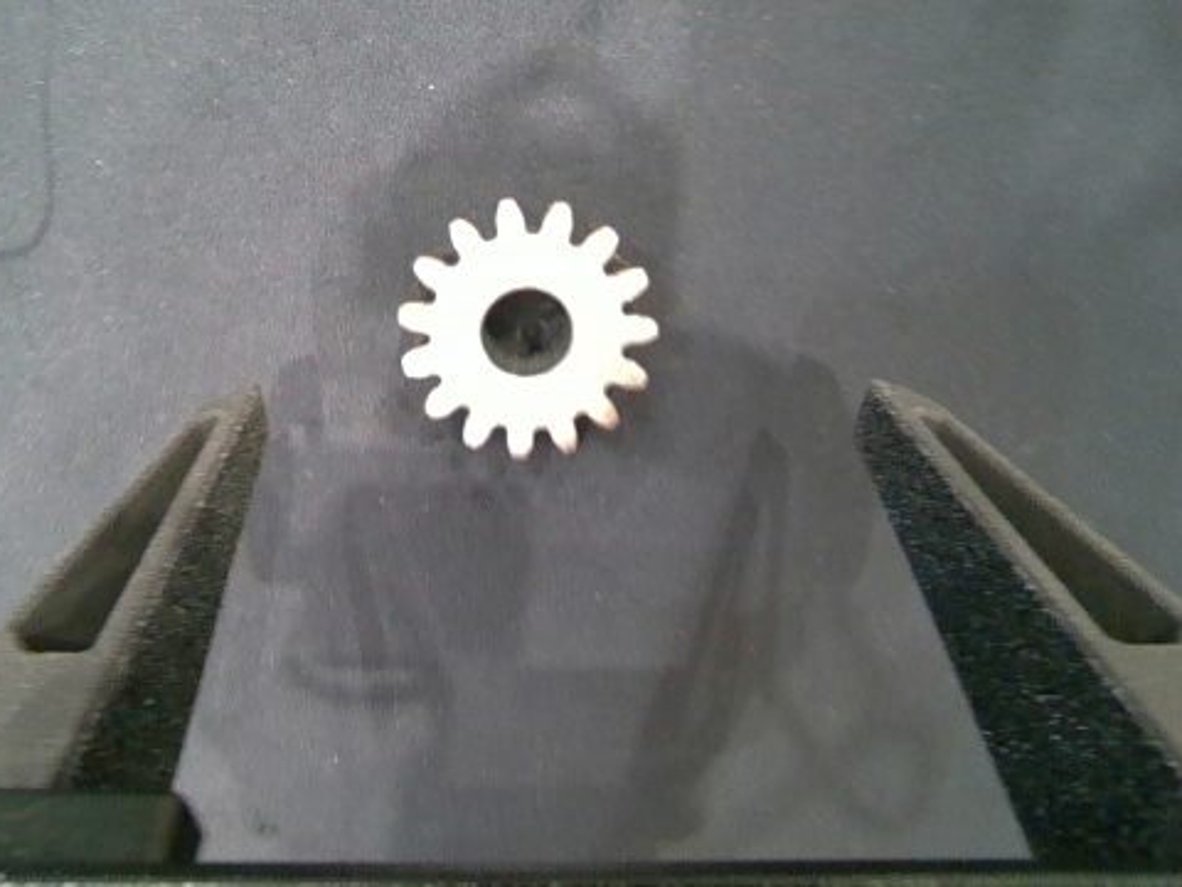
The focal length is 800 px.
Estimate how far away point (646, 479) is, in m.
0.164
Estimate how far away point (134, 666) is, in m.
0.077
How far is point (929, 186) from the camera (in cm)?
14.5
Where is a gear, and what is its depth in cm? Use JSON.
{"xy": [530, 259], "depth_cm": 12.7}
